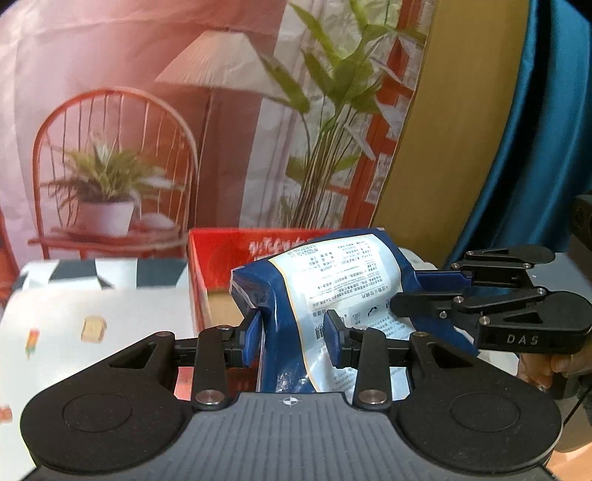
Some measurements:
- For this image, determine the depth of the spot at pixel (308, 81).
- 51.1 cm
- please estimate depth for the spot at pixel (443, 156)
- 63.4 cm
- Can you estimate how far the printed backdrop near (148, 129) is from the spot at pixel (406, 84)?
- 61.1 cm
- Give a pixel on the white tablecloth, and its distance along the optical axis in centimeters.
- (93, 307), 33.5 cm
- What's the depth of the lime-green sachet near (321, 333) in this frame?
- can't see any lime-green sachet
